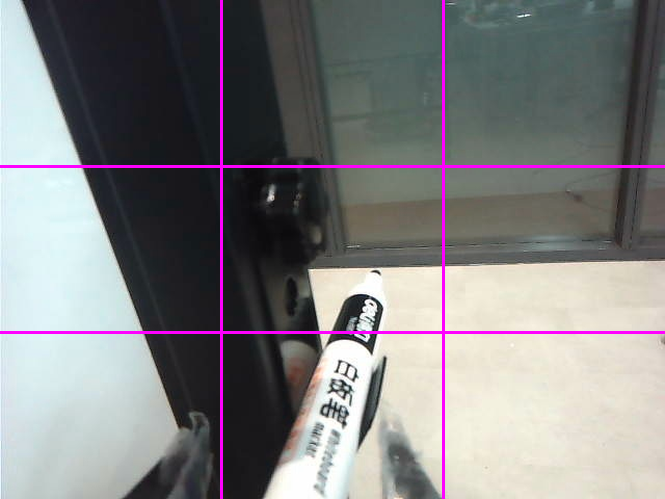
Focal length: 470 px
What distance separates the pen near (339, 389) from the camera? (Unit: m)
0.11 meters

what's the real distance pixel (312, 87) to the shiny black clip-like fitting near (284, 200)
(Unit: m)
1.62 meters

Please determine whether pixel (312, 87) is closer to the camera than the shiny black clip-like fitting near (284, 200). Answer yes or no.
No

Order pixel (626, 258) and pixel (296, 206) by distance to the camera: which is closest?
Pixel (296, 206)

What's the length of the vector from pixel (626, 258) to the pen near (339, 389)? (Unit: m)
1.88 meters

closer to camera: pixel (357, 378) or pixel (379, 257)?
Pixel (357, 378)

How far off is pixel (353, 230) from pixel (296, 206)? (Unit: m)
1.80 meters

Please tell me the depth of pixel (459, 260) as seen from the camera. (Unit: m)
1.80 meters

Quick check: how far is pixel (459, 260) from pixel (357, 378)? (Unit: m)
1.75 meters

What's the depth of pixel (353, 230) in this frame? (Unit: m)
1.89 meters

